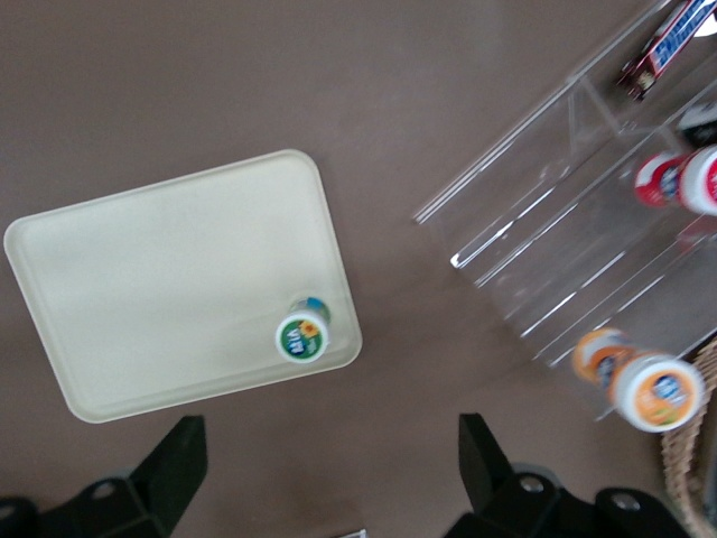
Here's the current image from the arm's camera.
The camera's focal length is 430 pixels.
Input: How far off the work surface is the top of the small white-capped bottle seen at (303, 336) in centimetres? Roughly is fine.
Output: 8
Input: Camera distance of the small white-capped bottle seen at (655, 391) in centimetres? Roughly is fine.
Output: 30
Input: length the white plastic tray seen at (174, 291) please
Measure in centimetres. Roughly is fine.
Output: 39
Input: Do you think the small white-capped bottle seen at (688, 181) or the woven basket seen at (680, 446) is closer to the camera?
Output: small white-capped bottle
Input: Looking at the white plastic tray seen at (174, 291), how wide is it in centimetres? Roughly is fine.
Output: 27
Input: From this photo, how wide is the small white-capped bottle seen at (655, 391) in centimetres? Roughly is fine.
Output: 5
